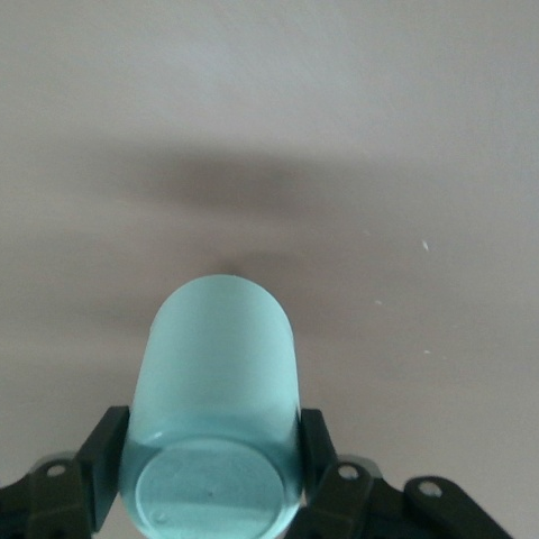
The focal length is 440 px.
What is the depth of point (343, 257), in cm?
29.0
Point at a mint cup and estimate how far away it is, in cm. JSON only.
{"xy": [210, 471], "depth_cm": 12.4}
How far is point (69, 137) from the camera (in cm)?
26.4
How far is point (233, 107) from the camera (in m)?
0.26
